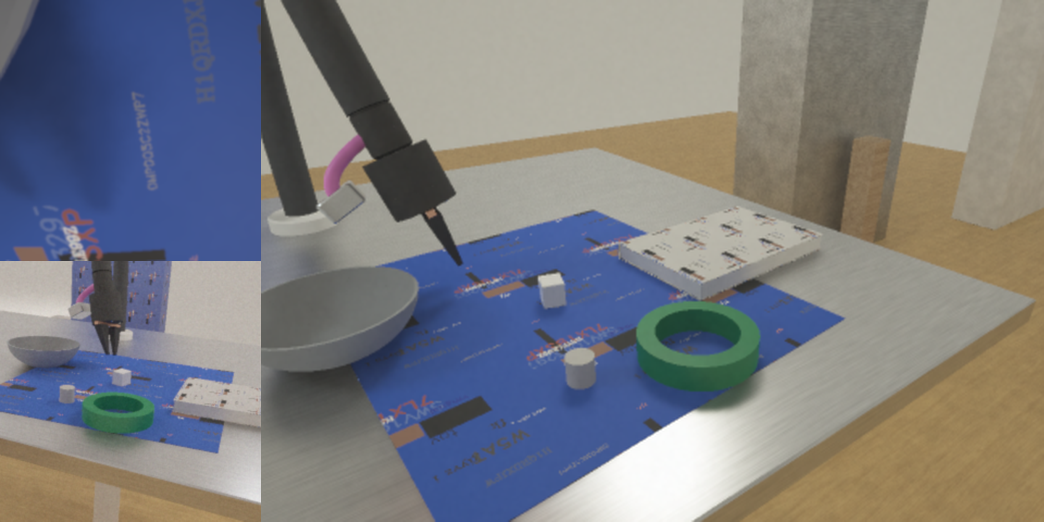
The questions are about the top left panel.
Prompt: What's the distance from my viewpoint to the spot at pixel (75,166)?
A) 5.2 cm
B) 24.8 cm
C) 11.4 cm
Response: C)

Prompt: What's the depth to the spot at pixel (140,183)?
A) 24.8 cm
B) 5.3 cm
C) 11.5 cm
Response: C)

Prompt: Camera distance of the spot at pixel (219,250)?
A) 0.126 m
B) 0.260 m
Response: A)

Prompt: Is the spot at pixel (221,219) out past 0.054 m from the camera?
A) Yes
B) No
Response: A)

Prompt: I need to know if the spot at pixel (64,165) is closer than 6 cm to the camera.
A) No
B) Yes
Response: A)

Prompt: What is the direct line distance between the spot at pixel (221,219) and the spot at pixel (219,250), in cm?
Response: 1.9 cm

